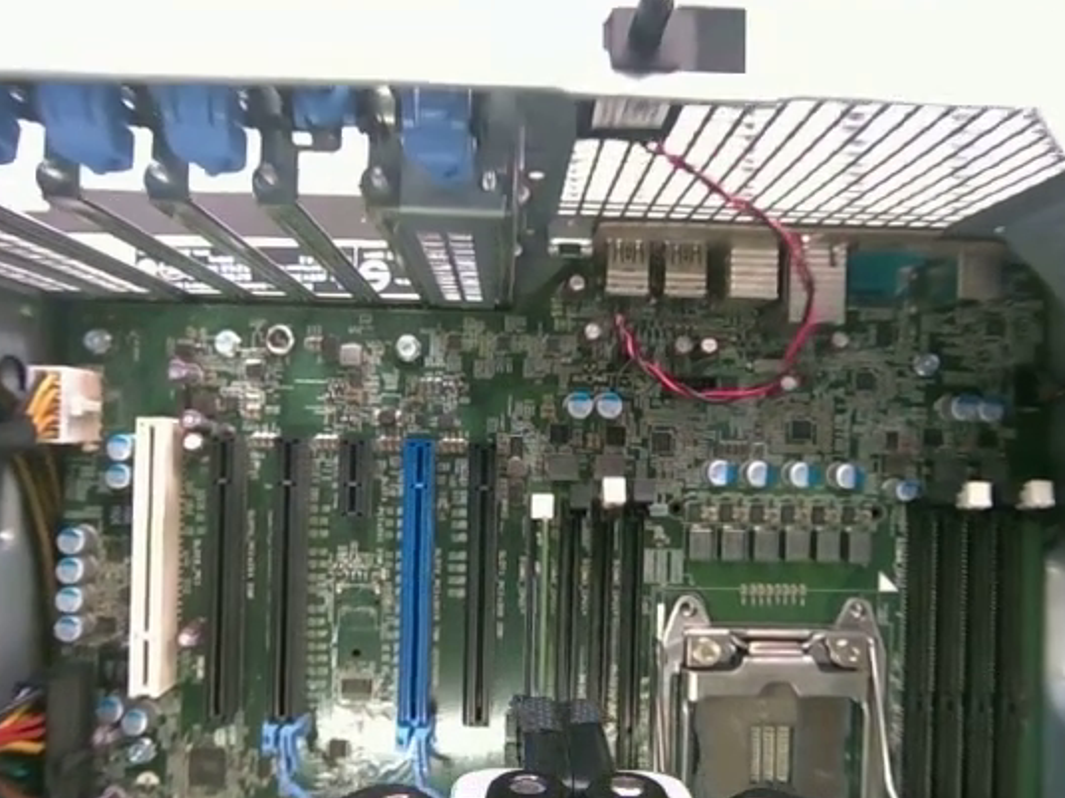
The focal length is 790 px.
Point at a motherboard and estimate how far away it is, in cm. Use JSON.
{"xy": [356, 531], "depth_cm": 25.4}
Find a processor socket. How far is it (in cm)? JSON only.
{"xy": [767, 705], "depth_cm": 25.2}
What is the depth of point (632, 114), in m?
0.119
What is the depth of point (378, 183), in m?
0.145
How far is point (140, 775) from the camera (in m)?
0.251
